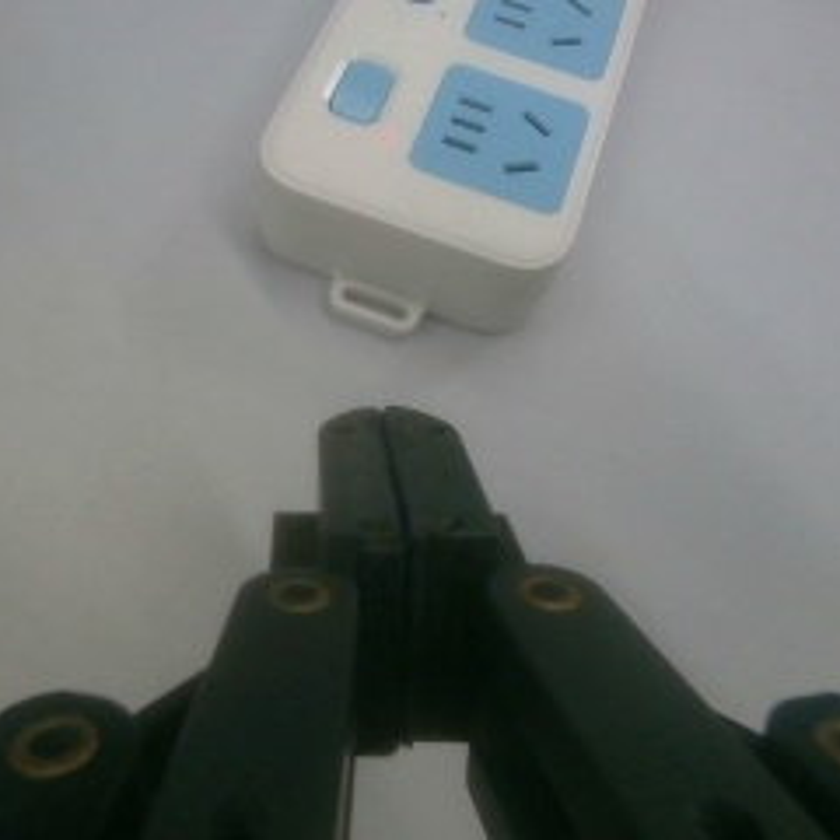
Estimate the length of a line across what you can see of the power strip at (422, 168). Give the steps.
Physical size: about 7.2 cm
Endpoints: (264, 168), (593, 168)
Size in the image = 593 - 264 = 329 px
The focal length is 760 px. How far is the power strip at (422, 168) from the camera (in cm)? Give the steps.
Depth = focal length * physical size / size in the image = 760 * 7.2 / 329 = 16.6 cm
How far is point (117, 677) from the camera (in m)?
0.148
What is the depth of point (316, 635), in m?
0.067
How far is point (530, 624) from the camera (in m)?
0.068
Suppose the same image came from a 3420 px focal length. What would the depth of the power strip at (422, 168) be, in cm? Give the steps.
Depth = focal length * physical size / size in the image = 3420 * 7.2 / 329 = 74.8 cm
